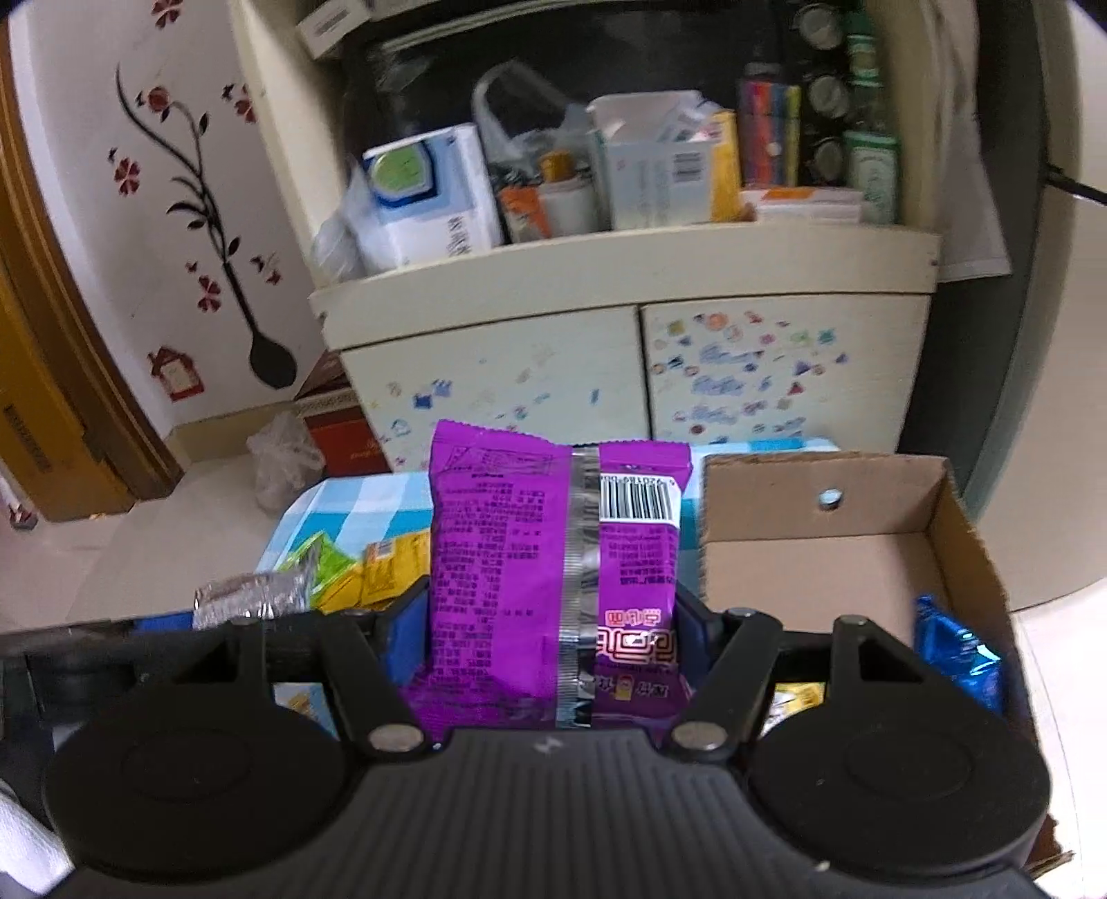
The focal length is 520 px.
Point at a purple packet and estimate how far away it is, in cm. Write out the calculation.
Pixel: (532, 572)
Edges: (432, 578), (674, 602)
Size in pixels = sqrt((674 - 432)^2 + (602 - 578)^2) = 243 px
True size: about 5.8 cm
Distance from the camera = focal length * true size / size in pixels = 520 * 5.8 / 243 = 12.4 cm
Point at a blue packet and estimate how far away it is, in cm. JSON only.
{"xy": [947, 644], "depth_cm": 20.1}
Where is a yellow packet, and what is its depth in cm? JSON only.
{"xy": [398, 563], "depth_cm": 38.9}
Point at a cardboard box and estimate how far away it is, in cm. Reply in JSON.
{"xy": [789, 554], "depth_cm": 34.0}
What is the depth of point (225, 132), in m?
0.663
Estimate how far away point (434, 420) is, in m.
0.472
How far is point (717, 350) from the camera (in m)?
0.399
